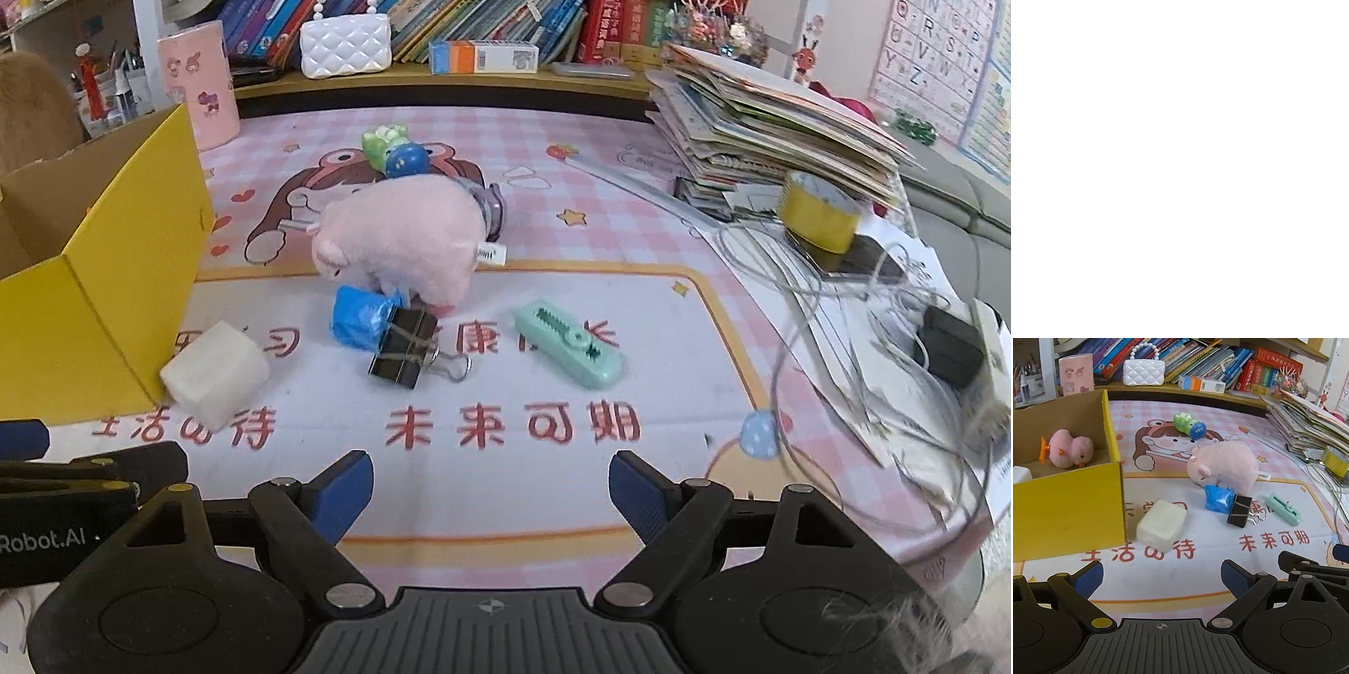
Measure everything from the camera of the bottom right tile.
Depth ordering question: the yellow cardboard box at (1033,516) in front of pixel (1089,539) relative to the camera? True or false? true
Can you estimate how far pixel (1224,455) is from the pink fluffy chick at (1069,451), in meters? about 0.242 m
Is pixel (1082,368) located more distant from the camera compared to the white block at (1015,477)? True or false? true
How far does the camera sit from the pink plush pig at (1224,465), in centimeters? about 28.3 cm
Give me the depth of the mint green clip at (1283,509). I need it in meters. about 0.307 m
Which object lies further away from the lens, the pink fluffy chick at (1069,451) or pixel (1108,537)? the pink fluffy chick at (1069,451)
